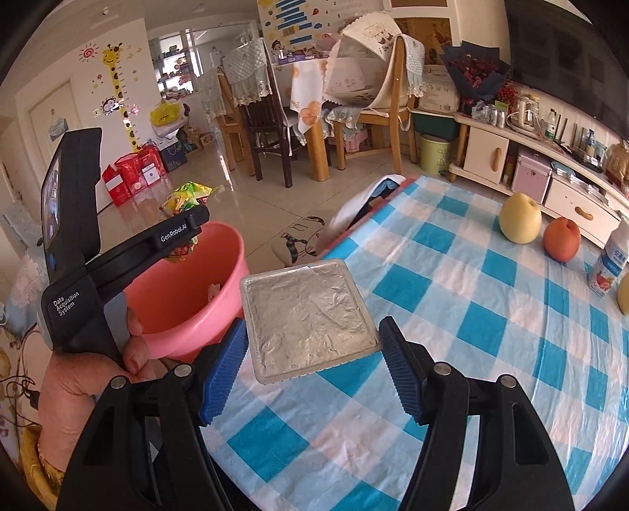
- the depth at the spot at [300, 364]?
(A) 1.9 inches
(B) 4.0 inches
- B
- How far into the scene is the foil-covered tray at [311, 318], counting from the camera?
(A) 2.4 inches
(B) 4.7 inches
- B
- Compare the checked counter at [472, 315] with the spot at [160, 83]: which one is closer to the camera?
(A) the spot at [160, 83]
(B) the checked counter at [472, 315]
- B
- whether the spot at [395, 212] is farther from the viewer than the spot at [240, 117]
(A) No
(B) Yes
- A
